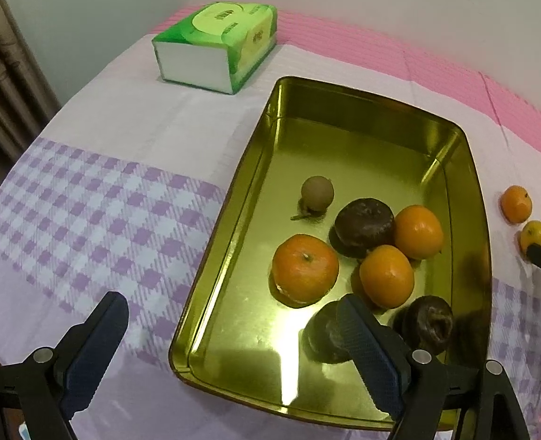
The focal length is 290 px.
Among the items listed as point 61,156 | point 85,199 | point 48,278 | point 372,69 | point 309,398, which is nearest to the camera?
point 309,398

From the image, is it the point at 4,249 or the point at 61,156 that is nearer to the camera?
the point at 4,249

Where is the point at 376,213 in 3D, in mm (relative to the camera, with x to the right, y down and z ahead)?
(71, -4, 184)

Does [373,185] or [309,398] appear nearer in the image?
[309,398]

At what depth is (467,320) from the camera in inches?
6.06

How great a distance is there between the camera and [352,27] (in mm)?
388

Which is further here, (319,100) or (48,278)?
(319,100)

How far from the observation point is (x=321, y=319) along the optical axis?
0.16m

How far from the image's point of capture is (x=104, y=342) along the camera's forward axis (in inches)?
3.07

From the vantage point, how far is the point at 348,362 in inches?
6.43

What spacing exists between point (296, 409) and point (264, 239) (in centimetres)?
11.6

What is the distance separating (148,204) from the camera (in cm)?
20.8

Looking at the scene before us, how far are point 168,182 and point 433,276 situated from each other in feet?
0.72

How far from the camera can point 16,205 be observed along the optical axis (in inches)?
8.08

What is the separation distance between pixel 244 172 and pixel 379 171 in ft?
0.41

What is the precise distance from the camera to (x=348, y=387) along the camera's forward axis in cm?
15.5

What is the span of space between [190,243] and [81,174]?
0.14 meters

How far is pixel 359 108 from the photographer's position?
9.17 inches

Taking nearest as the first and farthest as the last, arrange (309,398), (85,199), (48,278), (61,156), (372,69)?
1. (309,398)
2. (48,278)
3. (85,199)
4. (61,156)
5. (372,69)

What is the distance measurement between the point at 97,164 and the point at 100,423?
22.0 centimetres

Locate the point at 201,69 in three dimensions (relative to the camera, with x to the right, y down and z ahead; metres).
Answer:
(-0.068, -0.156, 0.265)

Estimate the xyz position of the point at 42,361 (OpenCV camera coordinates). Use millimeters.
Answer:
(-62, 41, 55)

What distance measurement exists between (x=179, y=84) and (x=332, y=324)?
0.28m
